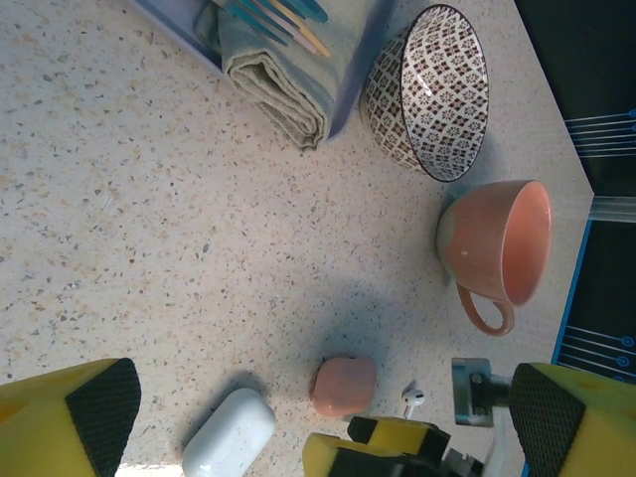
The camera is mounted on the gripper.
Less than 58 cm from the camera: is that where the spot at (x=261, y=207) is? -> yes
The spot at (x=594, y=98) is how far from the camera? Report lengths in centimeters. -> I'd estimate 55.1 cm.
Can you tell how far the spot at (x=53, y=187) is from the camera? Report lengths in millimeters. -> Close to 174 mm.
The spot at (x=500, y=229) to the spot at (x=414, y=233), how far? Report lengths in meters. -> Roughly 0.075 m.
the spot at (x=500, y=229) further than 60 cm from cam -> no
